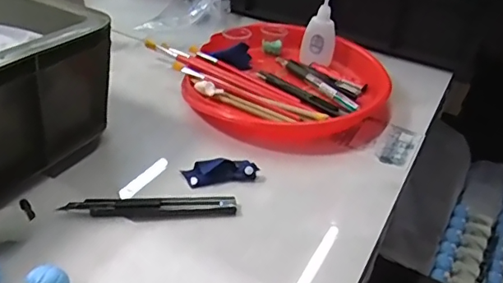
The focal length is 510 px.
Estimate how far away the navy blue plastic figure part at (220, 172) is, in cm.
47.0
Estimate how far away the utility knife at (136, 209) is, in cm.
42.0
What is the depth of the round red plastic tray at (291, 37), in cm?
61.1
